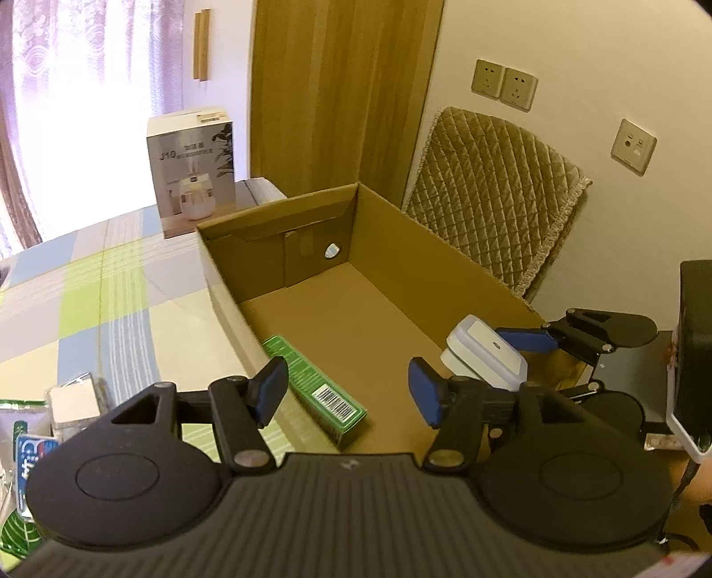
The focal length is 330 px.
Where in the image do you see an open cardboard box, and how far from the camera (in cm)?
(400, 231), 37.8 cm

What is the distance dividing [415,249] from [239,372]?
9.29 inches

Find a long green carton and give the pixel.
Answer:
(318, 391)

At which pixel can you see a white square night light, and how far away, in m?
(487, 351), 0.203 m

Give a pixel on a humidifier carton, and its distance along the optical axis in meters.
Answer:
(192, 174), 0.438 meters

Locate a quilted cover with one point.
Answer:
[494, 195]

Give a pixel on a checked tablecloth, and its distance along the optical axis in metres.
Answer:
[89, 289], 0.378 metres

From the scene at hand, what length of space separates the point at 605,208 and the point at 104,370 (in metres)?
0.88

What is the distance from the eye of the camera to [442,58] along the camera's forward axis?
0.71 metres

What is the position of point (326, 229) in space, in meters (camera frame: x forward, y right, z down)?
(0.419, -0.031, -0.071)

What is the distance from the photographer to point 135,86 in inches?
35.63

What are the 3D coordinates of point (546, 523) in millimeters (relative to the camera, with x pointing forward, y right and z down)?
(38, 33, 40)

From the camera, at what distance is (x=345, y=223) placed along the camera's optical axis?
0.44 meters

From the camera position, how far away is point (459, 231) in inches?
30.96

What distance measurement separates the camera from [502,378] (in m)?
0.20

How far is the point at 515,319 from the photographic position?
28.4 cm

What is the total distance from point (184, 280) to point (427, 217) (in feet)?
2.08

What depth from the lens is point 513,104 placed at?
0.61 meters

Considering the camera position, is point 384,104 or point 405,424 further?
point 384,104

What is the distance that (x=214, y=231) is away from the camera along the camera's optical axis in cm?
31.7

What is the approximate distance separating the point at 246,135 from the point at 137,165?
86.5cm

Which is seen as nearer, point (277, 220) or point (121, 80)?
point (277, 220)
